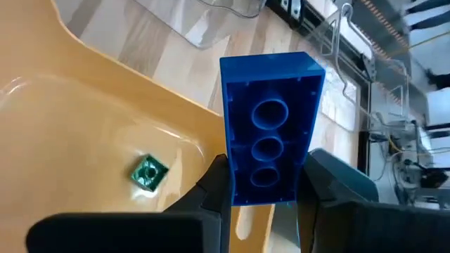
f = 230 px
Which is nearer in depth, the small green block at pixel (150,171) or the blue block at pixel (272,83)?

The blue block.

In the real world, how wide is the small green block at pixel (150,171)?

Approximately 31 mm.

